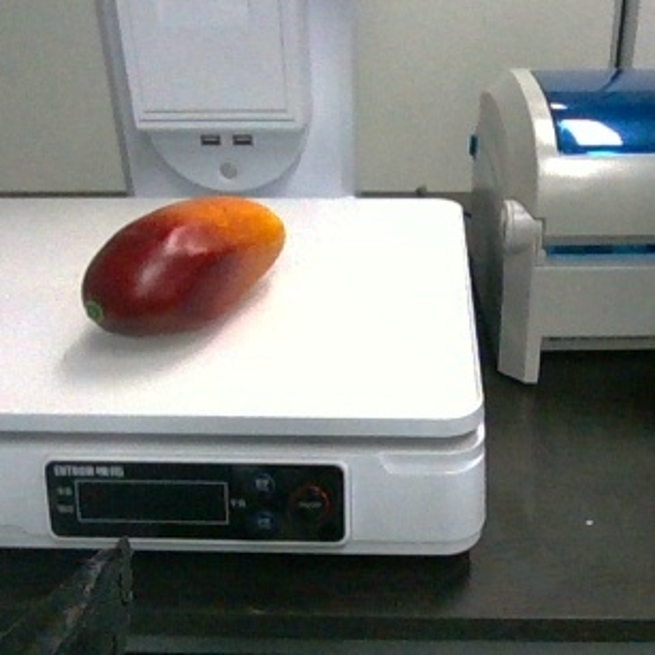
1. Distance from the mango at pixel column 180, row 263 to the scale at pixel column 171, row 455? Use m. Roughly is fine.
I'd say 0.09 m.
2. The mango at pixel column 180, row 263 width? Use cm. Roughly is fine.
Probably around 6 cm.
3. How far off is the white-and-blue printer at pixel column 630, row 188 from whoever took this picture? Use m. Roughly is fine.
The depth is 0.49 m.
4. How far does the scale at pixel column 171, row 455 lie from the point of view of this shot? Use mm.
Somewhere near 372 mm.
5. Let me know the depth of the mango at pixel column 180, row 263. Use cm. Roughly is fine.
That's 40 cm.
